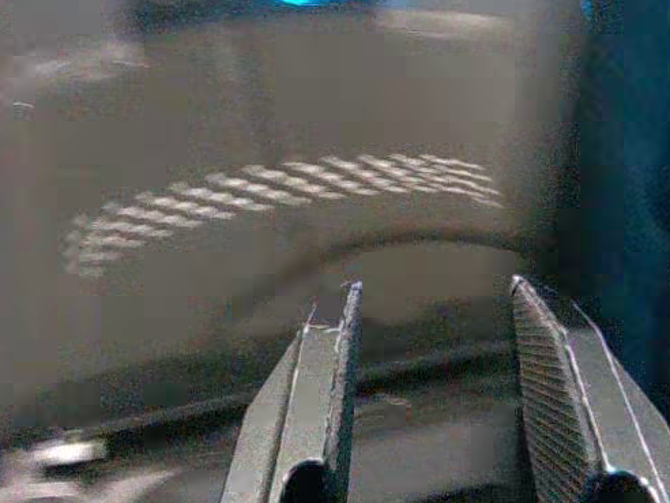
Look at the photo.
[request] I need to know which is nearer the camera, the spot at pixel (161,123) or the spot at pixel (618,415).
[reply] the spot at pixel (618,415)
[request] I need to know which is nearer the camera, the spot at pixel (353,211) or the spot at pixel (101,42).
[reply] the spot at pixel (101,42)
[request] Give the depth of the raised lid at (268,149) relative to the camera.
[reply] approximately 32.6 centimeters
